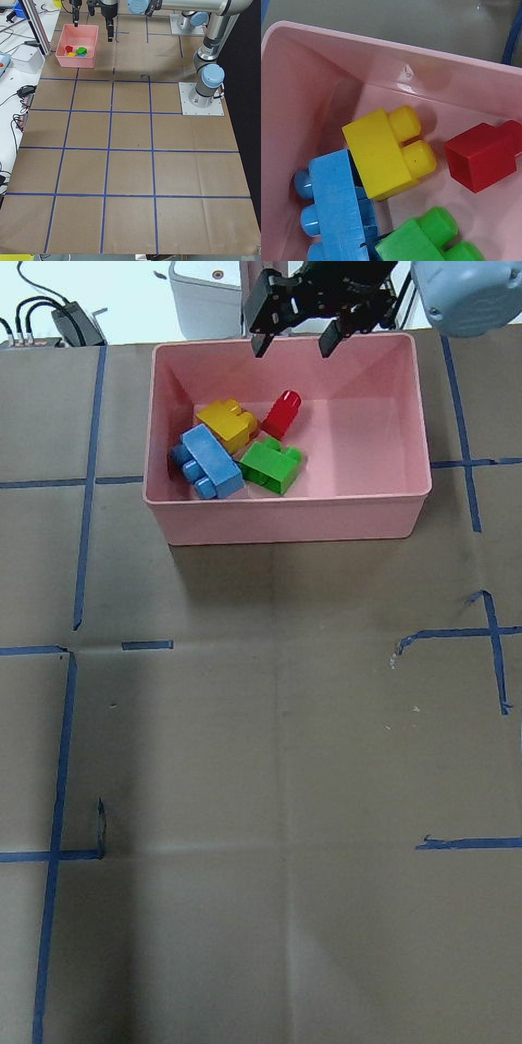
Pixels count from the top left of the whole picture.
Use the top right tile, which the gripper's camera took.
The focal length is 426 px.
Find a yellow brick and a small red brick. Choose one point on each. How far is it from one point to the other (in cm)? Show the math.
Yellow brick: pixel (385, 153), depth ≈ 32.7 cm
Small red brick: pixel (485, 157), depth ≈ 29.0 cm
Difference across the image ≈ 6.7 cm
Depth difference = 32.7 − 29.0 = 3.7 cm
Straight-line distance = √(difference across the image² + depth difference²) = √(6.7² + 3.7²) = 7.7 cm
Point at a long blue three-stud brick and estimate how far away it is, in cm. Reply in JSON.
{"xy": [339, 213], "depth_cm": 33.4}
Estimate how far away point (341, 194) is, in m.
0.335
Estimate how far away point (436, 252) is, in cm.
30.2
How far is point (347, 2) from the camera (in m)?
0.396
